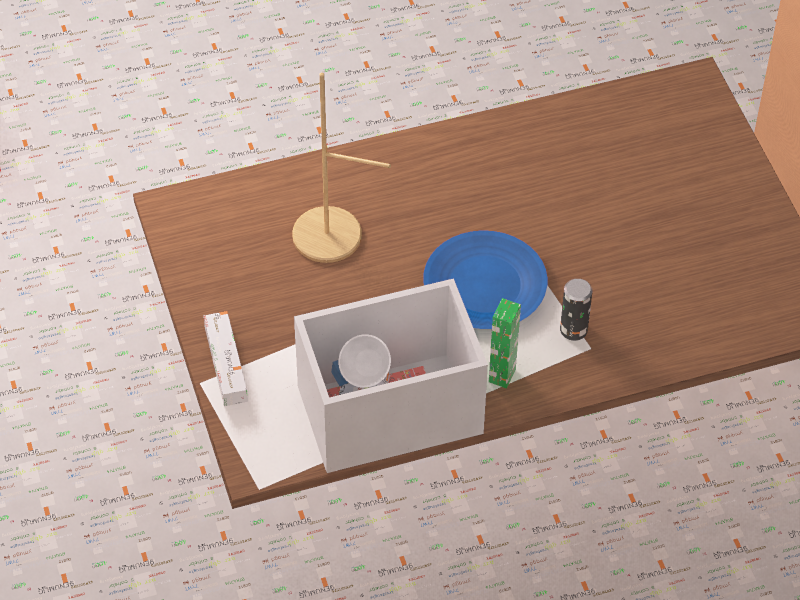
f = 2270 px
Query: How far is the can at pixel [576, 309] from me, looking through this camera?
Options: 1.59 meters | 2.59 meters | 4.22 meters | 6.89 meters
Result: 4.22 meters
Query: How far is the box at pixel [504, 343] from where the picture was taken?
Options: 4.13 meters | 2.18 meters
Result: 4.13 meters
Query: Looking at this photo, what's the depth of the bowl at pixel [364, 361]?
Options: 33.27 meters | 4.10 meters | 8.23 meters | 16.55 meters
Result: 4.10 meters
Query: Tell me the distance between the point at [404, 319] and the point at [339, 139].
Options: 4.95 meters | 8.75 meters | 2.79 meters | 1.58 meters
Result: 1.58 meters
Query: What's the straight distance from the bowl at pixel [364, 361] over to the box at pixel [504, 343]?
Options: 2.70 meters | 1.23 meters | 0.26 meters | 0.57 meters
Result: 0.26 meters
Query: If you measured from the camera, how much farther would the point at [339, 139] be than the point at [422, 421]?
Options: 1.58 meters | 2.58 meters
Result: 1.58 meters
Query: depth of the point at [238, 446]
Options: 4.16 meters | 1.01 meters | 2.05 meters | 8.43 meters
Result: 4.16 meters
